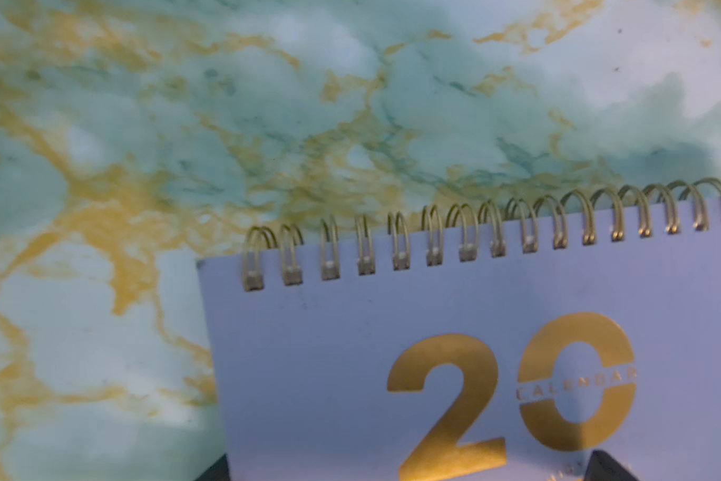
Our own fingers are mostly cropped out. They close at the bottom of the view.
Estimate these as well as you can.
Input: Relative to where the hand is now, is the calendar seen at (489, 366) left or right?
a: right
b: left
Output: a
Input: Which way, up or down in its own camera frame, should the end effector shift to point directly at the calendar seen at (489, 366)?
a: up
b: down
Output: a
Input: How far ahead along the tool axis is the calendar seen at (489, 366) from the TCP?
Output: 0.6 inches
